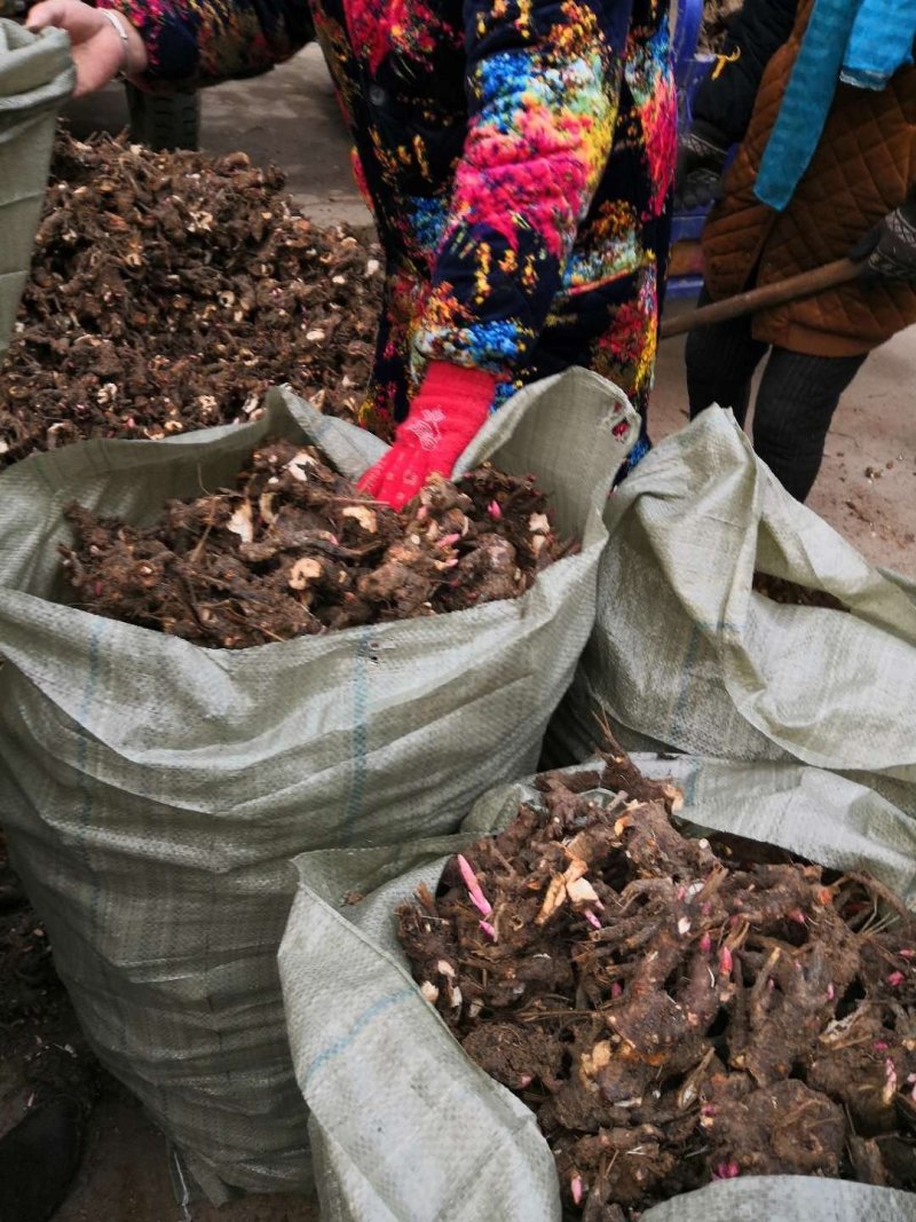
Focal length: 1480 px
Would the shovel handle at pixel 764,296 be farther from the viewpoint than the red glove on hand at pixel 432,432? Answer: yes
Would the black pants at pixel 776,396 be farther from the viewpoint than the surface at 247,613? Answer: yes
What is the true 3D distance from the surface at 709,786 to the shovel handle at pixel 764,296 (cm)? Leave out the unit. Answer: 117.5
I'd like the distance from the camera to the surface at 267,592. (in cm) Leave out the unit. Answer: 144.8
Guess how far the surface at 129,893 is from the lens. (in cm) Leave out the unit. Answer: 146.7
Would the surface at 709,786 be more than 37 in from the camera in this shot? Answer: yes
